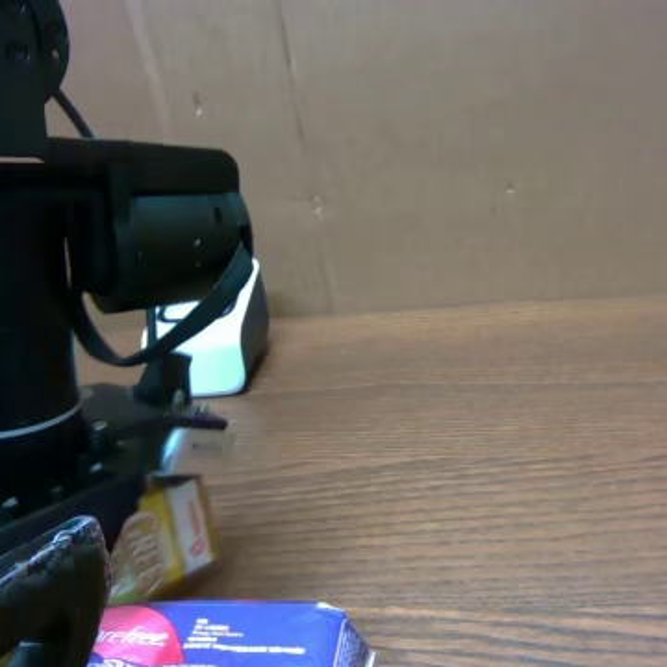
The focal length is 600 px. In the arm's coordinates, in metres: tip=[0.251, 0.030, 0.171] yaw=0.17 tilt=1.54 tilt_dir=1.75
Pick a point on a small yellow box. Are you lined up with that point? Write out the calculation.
Small yellow box: pixel (163, 530)
Spot straight below the gripper: below the image
Offset right in the image ≈ -0.132 m
Offset up in the image ≈ 0.151 m
Image right, in the arm's axes = (cos(yaw), sin(yaw)) = (cos(0.17), sin(0.17)) = (0.986, 0.169)
Image up, in the arm's axes = (-sin(yaw), cos(yaw)) = (-0.169, 0.986)
Move = offset right × image right + offset up × image up = -0.132 × (0.986, 0.169) + 0.151 × (-0.169, 0.986) = (-0.156, 0.127) m
New position = tip + move = (0.251, 0.030) + (-0.156, 0.127) = (0.095, 0.157) m
Length of the move = √((-0.156)² + 0.127²) = 0.201 m
Lined up (within 0.02 m)? 0.201 ≥ 0.02, so no
